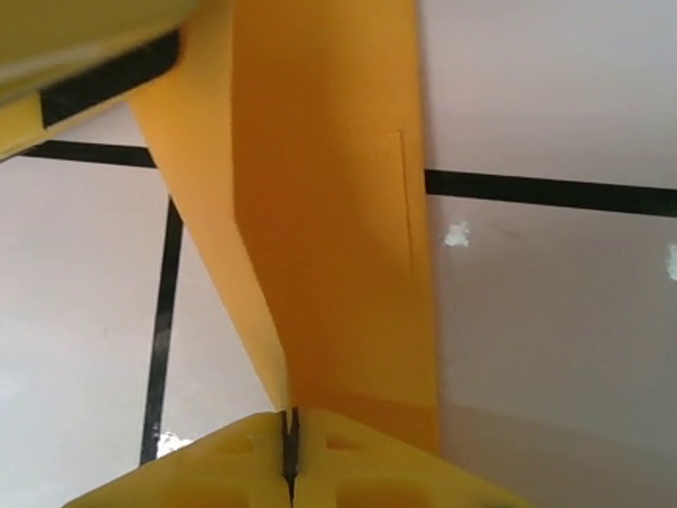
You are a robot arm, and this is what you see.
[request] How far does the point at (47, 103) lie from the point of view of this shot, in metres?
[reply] 0.081 m
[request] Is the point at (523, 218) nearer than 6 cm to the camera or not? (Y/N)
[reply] N
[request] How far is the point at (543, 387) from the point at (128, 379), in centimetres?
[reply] 7.6 cm
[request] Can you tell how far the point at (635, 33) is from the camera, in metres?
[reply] 0.092 m
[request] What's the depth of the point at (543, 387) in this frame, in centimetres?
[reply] 9.7 cm
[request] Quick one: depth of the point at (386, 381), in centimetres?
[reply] 10.2 cm
